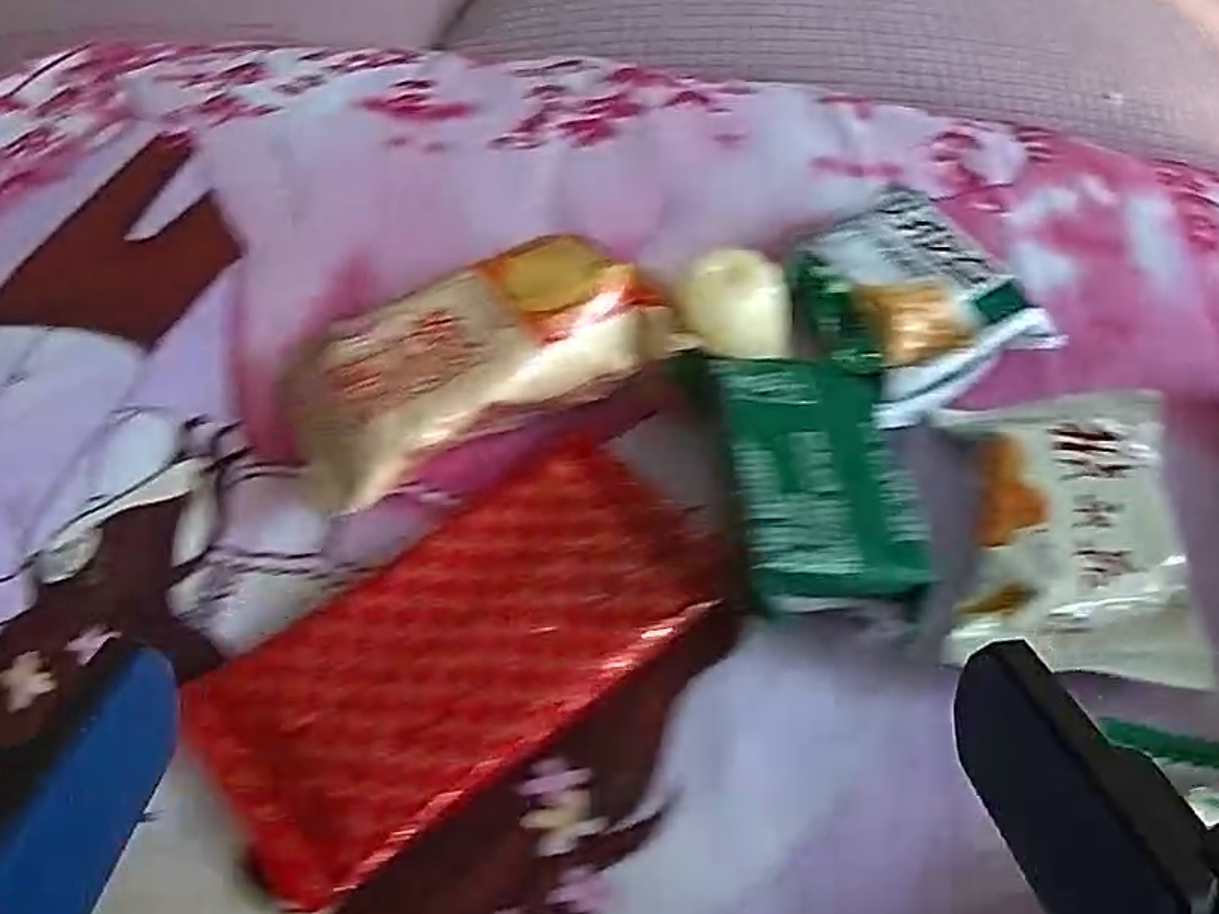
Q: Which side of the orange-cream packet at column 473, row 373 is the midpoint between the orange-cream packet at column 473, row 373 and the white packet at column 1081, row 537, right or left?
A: Right
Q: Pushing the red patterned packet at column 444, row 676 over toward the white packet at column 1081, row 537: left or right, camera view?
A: Right
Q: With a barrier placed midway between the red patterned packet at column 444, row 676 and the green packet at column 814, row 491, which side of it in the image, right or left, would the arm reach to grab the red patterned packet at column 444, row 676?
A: Left
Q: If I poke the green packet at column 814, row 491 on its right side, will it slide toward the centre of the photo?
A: Yes
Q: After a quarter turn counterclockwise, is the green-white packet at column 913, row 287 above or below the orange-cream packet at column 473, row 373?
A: Above
